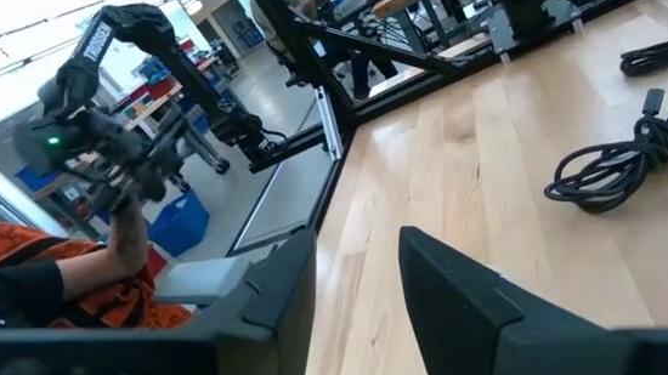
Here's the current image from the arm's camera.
black coil (x, y) - (x=615, y=169)
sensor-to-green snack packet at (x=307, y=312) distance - No green snack packet in this image
pixel (x=646, y=58) vs pixel (x=641, y=137) closest - Pixel (x=641, y=137)
